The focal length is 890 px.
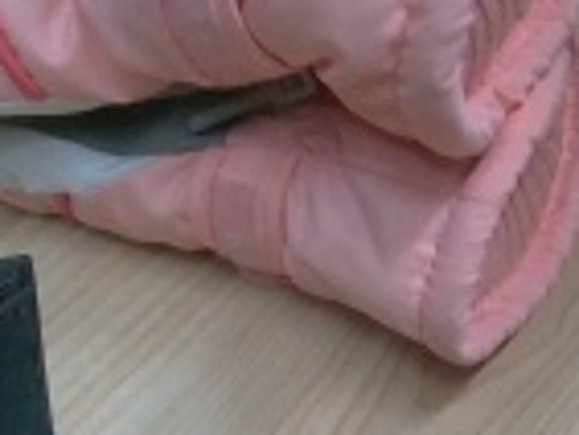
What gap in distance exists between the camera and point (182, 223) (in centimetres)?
19.6

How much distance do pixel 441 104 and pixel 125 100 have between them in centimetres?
6.9

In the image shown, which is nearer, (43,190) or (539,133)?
(539,133)

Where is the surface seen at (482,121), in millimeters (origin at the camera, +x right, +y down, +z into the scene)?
(33, -16, 150)

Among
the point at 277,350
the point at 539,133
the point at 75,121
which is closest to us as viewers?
the point at 539,133

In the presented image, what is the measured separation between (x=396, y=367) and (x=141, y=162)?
71mm

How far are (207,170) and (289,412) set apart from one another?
54mm

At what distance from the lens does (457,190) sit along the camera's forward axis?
0.521 ft

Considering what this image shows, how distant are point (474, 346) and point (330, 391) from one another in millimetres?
30

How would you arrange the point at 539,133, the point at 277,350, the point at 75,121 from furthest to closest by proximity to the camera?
the point at 75,121, the point at 277,350, the point at 539,133

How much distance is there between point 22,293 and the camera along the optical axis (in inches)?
3.40

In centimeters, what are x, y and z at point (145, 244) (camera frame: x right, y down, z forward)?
(-3.2, 0.6, 21.0)

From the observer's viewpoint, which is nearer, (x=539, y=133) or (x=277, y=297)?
(x=539, y=133)

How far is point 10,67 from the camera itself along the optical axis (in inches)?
7.07

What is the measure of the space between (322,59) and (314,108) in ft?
0.103

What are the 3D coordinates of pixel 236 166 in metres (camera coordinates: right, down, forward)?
(-0.010, -0.010, 0.185)

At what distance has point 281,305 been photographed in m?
0.191

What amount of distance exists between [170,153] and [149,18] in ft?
0.131

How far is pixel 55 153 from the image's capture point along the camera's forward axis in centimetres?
20.6

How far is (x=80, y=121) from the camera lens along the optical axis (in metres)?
0.205

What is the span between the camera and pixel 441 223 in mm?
159

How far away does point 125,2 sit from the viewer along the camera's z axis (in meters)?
0.165

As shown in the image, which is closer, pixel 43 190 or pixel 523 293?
pixel 523 293
